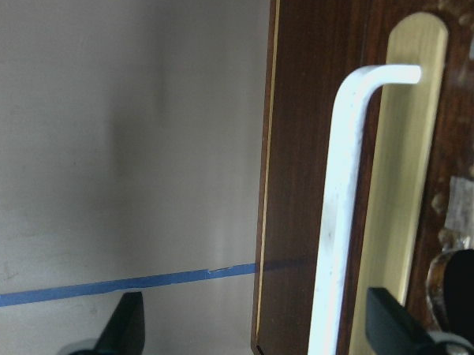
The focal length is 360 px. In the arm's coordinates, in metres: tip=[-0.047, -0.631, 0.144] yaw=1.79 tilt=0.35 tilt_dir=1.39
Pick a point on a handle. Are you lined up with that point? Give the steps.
Handle: at (340, 213)
Going straight down, the gripper lands at: (180, 194)
Gap right in the image ≈ 0.038 m
Gap up in the image ≈ 0.038 m (as if seen from straight overhead; perspective puts the point's pixel below the landing spot)
Image right, in the arm's axes = (cos(yaw), sin(yaw)) = (cos(1.79), sin(1.79)) = (-0.217, 0.976)
Image up, in the arm's axes = (-sin(yaw), cos(yaw)) = (-0.976, -0.217)
Move = gap right * image right + gap up * image up = 0.038 * (-0.217, 0.976) + 0.038 * (-0.976, -0.217) = (-0.045, 0.029) m
Target = tip + move = (-0.047, -0.631) + (-0.045, 0.029) = (-0.092, -0.602) m
Length of the move = sqrt((-0.045)^2 + 0.029^2) = 0.054 m
Lined up (within 0.02 m)? 0.054 >= 0.02, so no
